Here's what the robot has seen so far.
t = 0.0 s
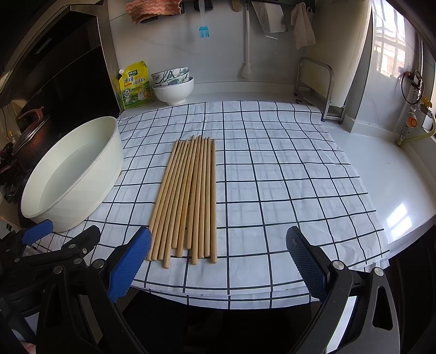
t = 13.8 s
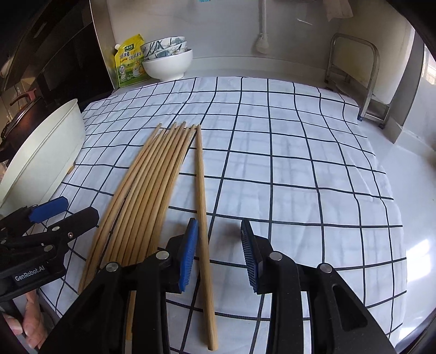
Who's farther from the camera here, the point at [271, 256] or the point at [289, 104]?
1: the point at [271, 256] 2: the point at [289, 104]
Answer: 2
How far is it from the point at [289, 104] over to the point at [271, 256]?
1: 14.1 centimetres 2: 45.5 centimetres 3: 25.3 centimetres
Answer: 3
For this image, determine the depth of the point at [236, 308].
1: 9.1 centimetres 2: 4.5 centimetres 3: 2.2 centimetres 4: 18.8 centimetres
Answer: 1
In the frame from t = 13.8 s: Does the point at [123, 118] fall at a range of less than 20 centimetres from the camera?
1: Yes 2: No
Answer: 2
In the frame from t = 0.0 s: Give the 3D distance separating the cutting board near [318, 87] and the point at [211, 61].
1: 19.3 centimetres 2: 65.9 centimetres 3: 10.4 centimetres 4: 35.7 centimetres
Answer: 4
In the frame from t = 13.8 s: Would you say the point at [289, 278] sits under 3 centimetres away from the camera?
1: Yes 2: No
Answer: 2
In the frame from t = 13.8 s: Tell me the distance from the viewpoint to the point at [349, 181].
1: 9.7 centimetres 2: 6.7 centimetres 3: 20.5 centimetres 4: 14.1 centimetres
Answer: 4
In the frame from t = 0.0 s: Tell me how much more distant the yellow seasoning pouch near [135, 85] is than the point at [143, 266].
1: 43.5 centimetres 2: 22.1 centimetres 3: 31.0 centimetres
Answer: 3
